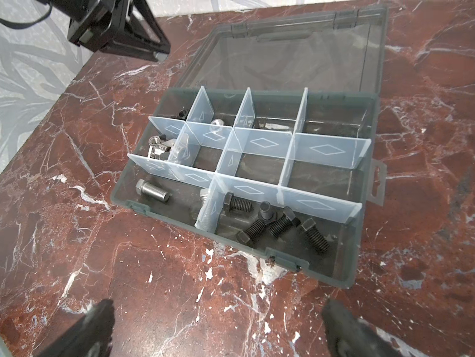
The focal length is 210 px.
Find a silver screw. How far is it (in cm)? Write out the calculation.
Position in the image: (152, 190)
Edges: (135, 184), (169, 196)
Span in pixels = sqrt((169 - 135)**2 + (196 - 184)**2) = 36 px
Real span ~ 5.7 cm
Depth = focal length * real span / span in pixels = 210 * 5.7 / 36 = 33.2 cm
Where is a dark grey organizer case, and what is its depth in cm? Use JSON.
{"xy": [357, 226], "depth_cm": 18.7}
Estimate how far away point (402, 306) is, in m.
0.193
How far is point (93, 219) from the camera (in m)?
0.356
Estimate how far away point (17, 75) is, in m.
0.556
